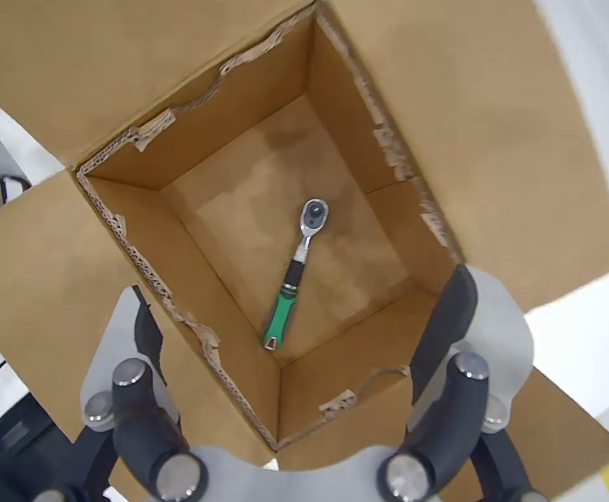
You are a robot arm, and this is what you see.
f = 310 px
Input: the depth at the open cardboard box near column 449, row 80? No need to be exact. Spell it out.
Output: nine inches
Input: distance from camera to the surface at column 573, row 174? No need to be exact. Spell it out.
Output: nine inches
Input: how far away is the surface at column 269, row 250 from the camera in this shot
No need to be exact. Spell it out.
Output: sixteen inches
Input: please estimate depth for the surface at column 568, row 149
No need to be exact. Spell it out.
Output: nine inches
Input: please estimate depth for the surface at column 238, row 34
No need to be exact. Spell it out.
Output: nine inches
